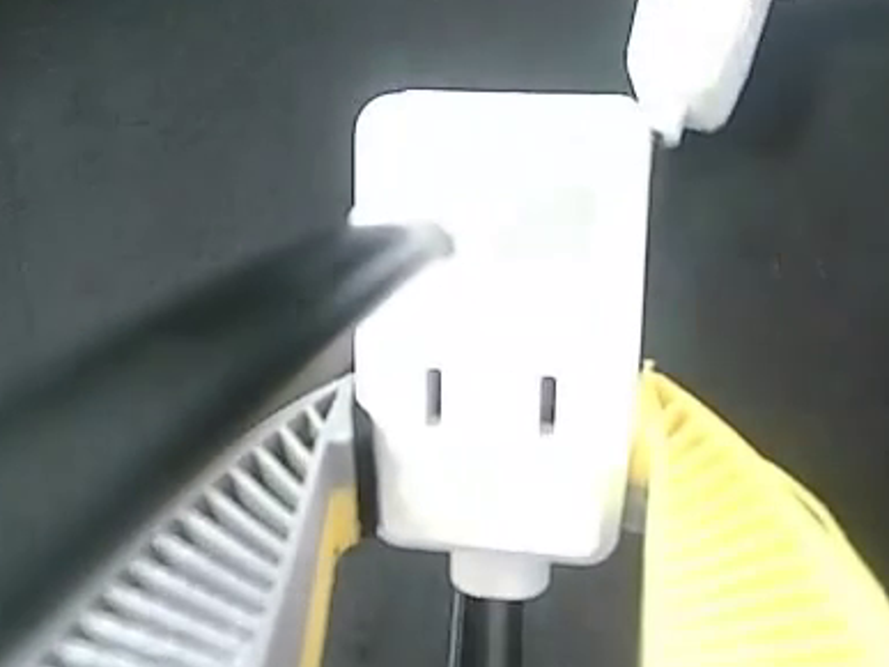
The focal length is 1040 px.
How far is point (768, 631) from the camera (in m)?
0.09
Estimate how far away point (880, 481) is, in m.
0.19
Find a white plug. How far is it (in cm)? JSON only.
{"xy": [497, 366], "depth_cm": 12.0}
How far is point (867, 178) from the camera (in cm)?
21.2
